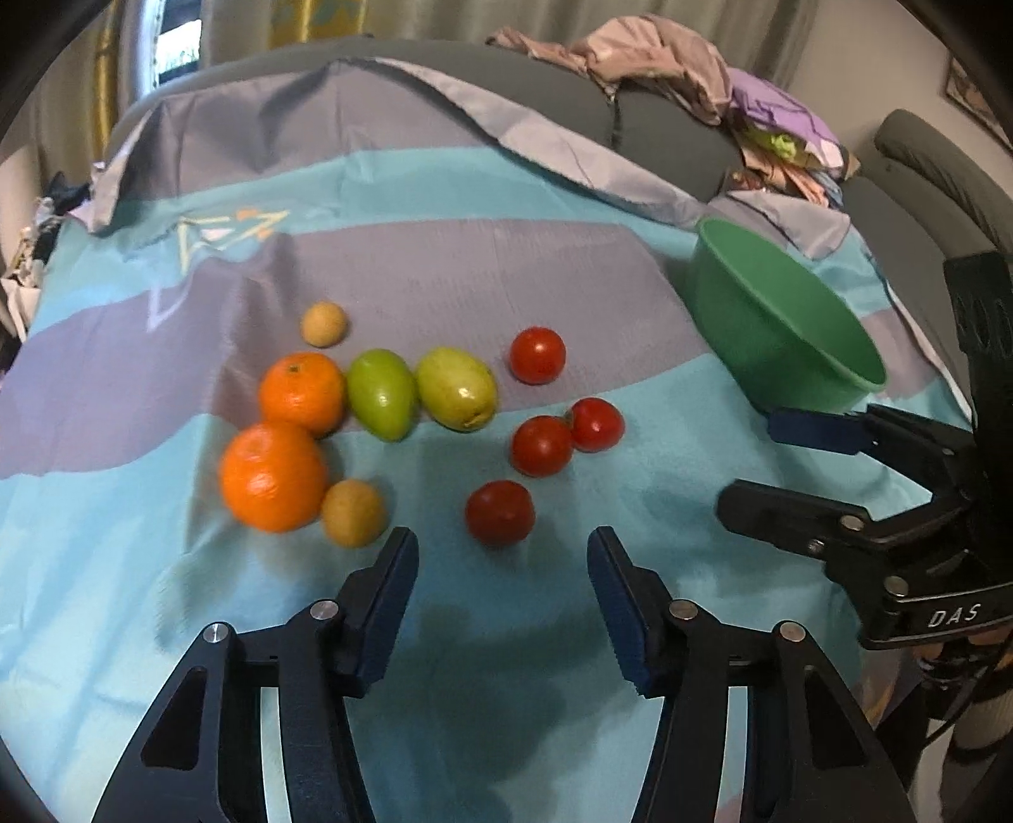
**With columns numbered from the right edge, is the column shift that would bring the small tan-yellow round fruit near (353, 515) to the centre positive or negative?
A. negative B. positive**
A

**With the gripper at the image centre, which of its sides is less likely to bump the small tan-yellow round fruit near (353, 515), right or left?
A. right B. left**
A

